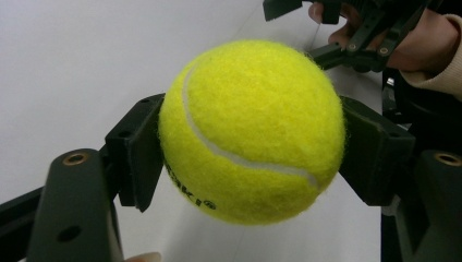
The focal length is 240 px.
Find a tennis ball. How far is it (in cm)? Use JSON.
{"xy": [252, 128], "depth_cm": 7.2}
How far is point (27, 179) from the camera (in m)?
0.151
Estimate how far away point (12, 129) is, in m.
0.165
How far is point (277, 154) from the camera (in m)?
0.072
